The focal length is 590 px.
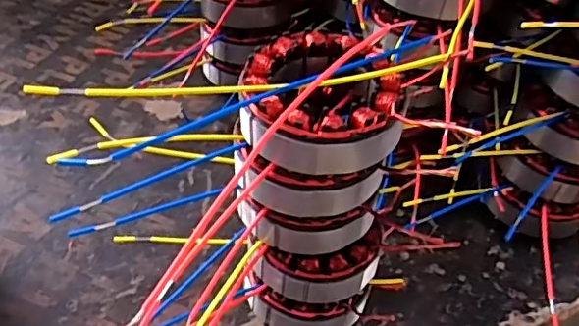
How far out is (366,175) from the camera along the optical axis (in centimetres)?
31.1

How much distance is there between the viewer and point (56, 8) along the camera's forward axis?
66.7cm

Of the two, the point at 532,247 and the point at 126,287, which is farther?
the point at 532,247

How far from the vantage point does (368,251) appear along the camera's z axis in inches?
14.45

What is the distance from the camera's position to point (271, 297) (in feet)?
1.26

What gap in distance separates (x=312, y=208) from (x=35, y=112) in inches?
13.33

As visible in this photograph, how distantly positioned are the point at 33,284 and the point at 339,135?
26.1cm

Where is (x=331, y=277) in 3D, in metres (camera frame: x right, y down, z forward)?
(0.025, 0.069, 0.356)

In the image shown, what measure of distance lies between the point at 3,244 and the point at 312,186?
0.860 ft

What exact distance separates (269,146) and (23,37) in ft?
1.44

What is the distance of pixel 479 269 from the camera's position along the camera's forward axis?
46.1cm

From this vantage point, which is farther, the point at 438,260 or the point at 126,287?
the point at 438,260

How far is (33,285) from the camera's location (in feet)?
1.35

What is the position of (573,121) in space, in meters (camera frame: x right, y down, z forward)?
(0.203, -0.030, 0.420)

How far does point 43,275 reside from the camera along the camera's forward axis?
1.368 feet

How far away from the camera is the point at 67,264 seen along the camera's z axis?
426 mm

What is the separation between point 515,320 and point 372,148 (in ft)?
0.71

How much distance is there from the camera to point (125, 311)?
15.90 inches

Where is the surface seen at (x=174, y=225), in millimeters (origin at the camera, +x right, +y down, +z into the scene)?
(-91, 49, 465)

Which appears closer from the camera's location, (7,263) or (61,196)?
(7,263)

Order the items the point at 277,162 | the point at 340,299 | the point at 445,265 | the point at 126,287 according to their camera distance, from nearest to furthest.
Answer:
1. the point at 277,162
2. the point at 340,299
3. the point at 126,287
4. the point at 445,265

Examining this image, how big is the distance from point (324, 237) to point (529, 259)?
216mm

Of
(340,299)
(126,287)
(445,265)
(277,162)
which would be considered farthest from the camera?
(445,265)
